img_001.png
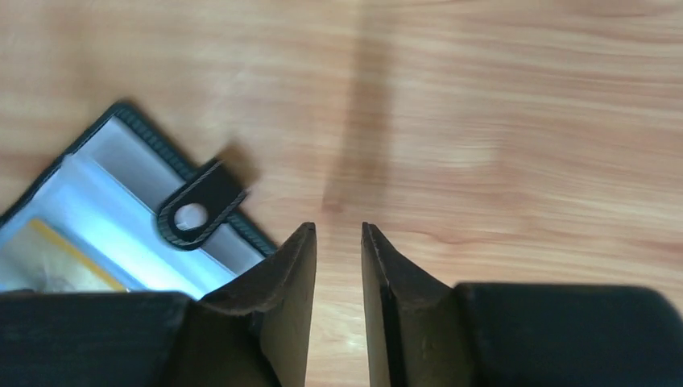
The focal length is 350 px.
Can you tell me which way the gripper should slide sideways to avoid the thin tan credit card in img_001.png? right
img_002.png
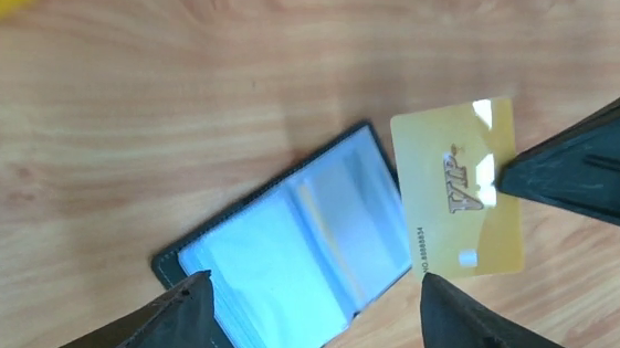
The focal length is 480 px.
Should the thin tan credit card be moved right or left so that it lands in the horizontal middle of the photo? left
